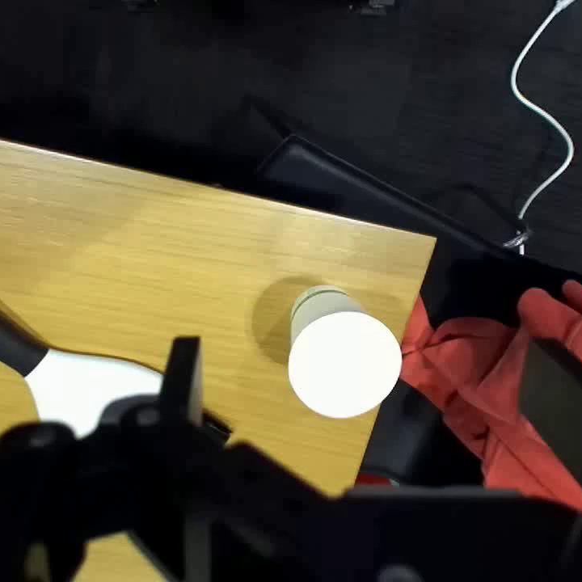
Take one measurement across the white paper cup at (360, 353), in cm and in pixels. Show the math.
Physical size ≈ 8.9 cm
Edges: (290, 349), (401, 356)
Size in the image = √((401 − 290)² + (356 − 349)²) = 111 px
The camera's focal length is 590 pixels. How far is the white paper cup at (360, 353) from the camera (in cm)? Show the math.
Depth = focal length × physical size / size in the image = 590 × 8.9 / 111 = 47.3 cm
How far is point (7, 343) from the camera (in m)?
0.517
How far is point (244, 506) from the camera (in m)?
0.084
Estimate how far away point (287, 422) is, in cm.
59.7
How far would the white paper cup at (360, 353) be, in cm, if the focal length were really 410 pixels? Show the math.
Depth = focal length × physical size / size in the image = 410 × 8.9 / 111 = 32.9 cm
